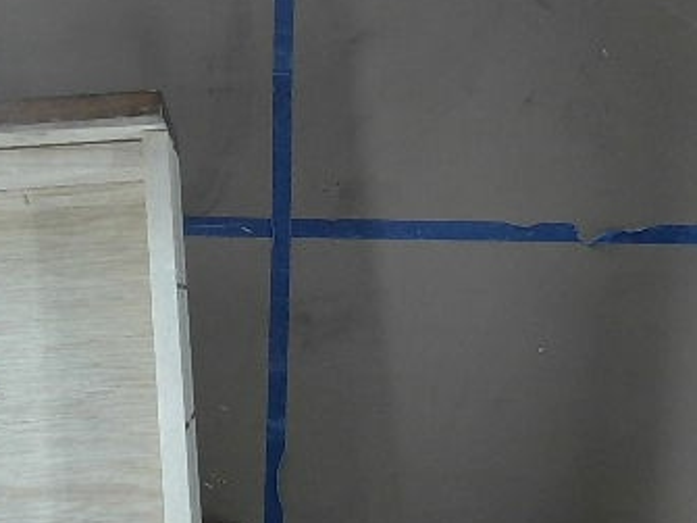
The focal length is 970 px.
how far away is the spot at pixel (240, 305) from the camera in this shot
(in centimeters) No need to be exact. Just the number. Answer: 49
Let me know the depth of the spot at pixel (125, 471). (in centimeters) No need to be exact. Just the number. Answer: 37
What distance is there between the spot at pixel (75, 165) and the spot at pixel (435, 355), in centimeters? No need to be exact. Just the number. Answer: 23
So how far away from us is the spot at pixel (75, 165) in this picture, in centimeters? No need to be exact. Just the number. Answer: 35
